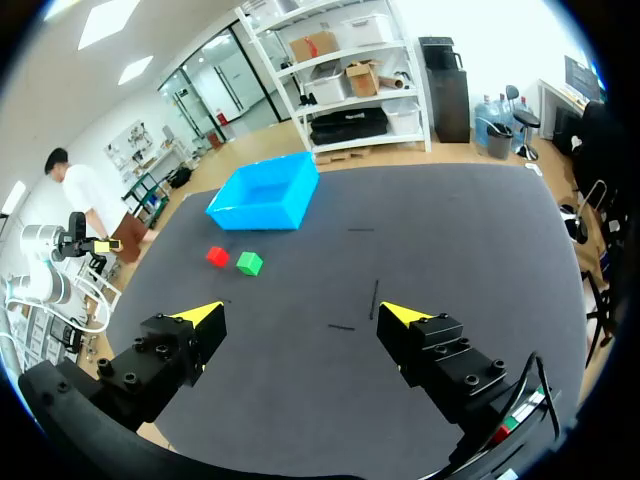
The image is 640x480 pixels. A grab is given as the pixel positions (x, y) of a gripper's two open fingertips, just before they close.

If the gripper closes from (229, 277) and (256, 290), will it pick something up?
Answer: No

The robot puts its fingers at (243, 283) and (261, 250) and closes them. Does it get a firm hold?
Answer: Yes

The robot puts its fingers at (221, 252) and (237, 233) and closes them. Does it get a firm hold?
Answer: No

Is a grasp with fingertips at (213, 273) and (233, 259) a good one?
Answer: No

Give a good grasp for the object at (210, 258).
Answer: [[212, 269], [228, 249]]

